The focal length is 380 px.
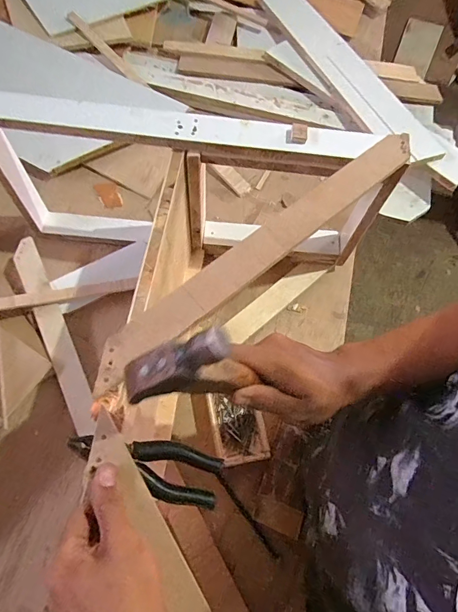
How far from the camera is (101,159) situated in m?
0.799

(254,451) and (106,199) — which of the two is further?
(106,199)

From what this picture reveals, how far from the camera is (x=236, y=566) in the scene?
0.551m

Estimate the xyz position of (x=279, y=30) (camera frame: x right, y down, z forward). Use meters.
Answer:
(0.131, -0.716, 0.984)

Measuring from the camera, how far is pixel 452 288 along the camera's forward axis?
1542 mm

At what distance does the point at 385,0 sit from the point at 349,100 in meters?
0.475

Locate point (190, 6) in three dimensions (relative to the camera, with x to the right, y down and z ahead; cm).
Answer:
(-10.2, -79.4, 99.8)

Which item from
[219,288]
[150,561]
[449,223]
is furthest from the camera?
[449,223]

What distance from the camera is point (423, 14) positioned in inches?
70.52

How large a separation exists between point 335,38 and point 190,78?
378 millimetres

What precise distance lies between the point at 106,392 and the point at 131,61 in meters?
0.858

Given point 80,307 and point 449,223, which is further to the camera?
point 449,223

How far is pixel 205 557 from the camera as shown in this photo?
1.791 feet

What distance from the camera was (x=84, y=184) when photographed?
79.2cm

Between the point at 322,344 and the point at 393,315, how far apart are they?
0.887m

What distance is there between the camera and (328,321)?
71.8 centimetres

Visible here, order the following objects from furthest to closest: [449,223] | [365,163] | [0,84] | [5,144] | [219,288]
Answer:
1. [449,223]
2. [0,84]
3. [5,144]
4. [365,163]
5. [219,288]

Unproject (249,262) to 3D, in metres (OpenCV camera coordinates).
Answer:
(0.023, -0.048, 0.422)

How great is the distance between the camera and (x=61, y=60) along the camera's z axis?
2.758 feet

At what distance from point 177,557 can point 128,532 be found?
0.049m

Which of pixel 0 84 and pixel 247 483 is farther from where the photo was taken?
pixel 0 84

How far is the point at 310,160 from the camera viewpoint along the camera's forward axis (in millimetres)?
500

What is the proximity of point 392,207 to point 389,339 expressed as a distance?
0.529 meters
